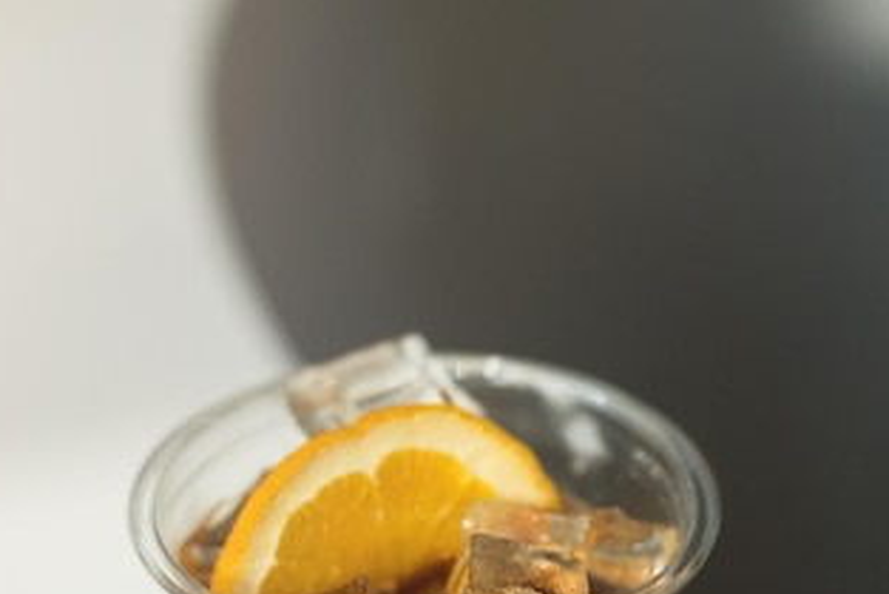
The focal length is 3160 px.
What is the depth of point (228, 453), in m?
0.579
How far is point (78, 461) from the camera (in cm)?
71.9
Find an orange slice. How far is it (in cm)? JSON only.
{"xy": [370, 504], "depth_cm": 54.6}
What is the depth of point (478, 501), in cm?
55.3
